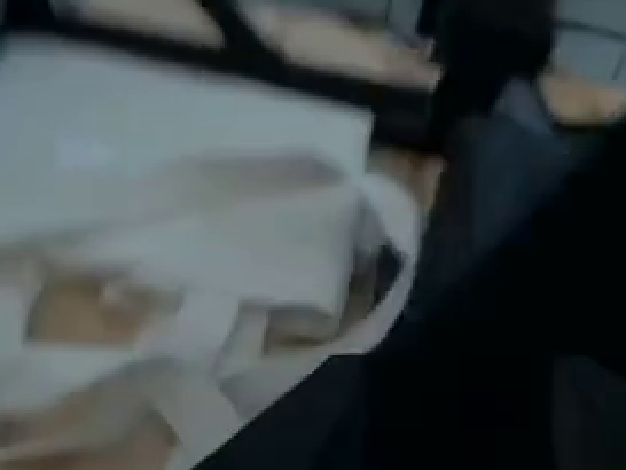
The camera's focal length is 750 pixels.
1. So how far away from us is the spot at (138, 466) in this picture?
16.0 inches
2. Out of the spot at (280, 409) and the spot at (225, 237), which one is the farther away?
the spot at (225, 237)
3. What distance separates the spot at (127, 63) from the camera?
23.5 inches
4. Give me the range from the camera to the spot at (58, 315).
18.3 inches
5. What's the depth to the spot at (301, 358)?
17.9 inches
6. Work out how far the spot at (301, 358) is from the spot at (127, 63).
11.3 inches
